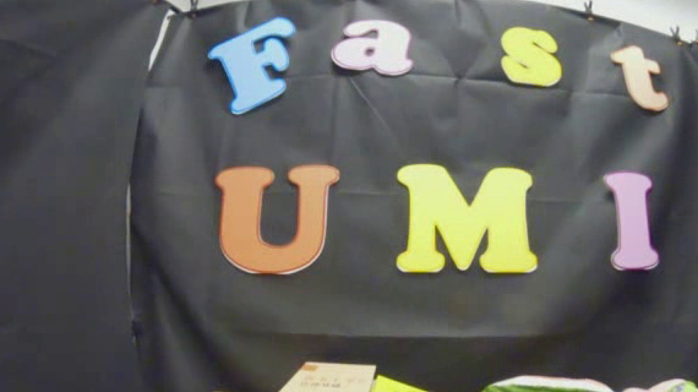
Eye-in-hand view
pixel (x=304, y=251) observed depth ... 0.931 meters
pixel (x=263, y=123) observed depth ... 1.038 meters
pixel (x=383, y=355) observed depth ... 0.840 meters
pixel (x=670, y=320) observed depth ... 0.758 meters
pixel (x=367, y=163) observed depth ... 0.969 meters
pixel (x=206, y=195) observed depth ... 1.012 meters
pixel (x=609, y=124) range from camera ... 0.906 meters
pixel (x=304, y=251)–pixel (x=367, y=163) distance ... 0.284 meters
